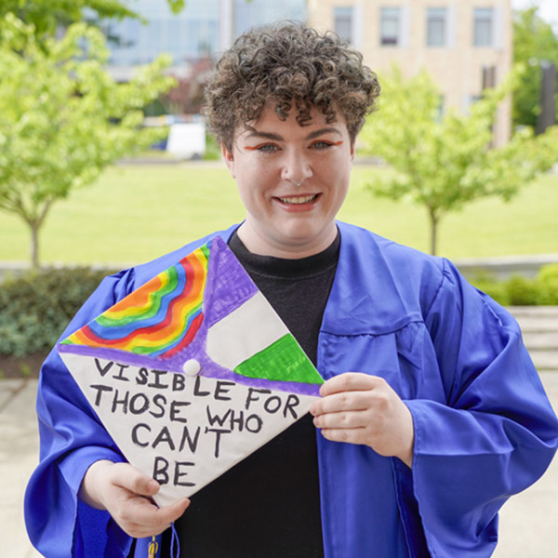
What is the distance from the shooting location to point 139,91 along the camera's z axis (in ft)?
26.6

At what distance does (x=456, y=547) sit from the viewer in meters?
1.53

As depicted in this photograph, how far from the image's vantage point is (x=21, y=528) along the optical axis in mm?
3797

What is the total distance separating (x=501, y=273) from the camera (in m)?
10.1

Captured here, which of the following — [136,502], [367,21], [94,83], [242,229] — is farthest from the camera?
[367,21]

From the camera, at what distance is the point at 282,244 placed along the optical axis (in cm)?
165

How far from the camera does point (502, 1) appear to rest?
32938mm

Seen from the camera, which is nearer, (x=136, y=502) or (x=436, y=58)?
(x=136, y=502)

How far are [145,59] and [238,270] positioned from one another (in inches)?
2217

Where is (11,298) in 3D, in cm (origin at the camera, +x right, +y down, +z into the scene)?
(-227, 17, 658)

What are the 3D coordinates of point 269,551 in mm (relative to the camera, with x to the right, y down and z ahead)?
(-20, 559, 1586)

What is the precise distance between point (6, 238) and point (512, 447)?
14.5 metres

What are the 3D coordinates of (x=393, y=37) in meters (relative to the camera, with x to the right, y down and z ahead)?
(5.02, -10.55, 33.84)

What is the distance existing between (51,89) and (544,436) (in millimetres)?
7026

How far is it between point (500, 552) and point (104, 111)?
19.6ft

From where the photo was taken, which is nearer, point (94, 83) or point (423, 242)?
point (94, 83)

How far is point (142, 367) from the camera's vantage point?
4.90 feet

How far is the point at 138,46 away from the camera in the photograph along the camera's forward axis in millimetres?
54062

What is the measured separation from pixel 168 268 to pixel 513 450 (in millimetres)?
771

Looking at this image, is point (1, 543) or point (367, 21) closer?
point (1, 543)

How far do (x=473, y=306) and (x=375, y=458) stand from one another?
393 mm

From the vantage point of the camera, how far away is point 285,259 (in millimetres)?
1688

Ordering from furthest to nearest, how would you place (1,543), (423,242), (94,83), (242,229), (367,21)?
(367,21) > (423,242) > (94,83) > (1,543) > (242,229)
